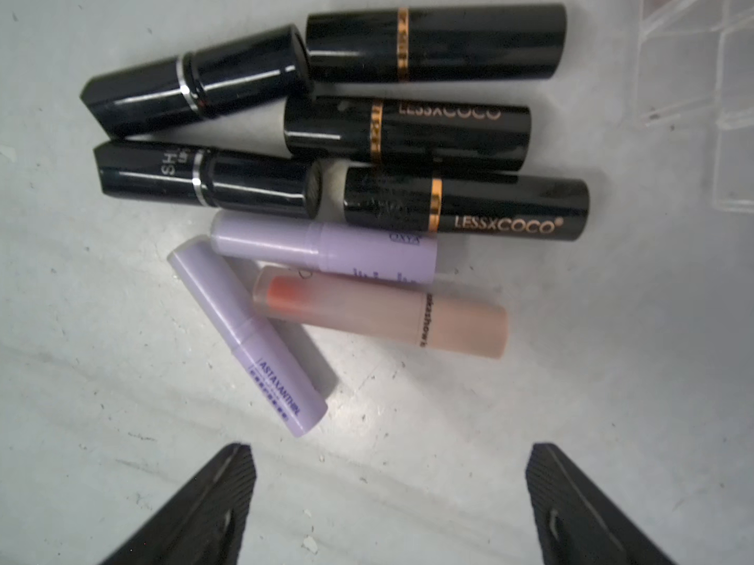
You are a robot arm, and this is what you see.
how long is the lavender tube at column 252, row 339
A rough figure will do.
About 80 millimetres.

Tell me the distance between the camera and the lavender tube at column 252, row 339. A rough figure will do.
About 132 millimetres.

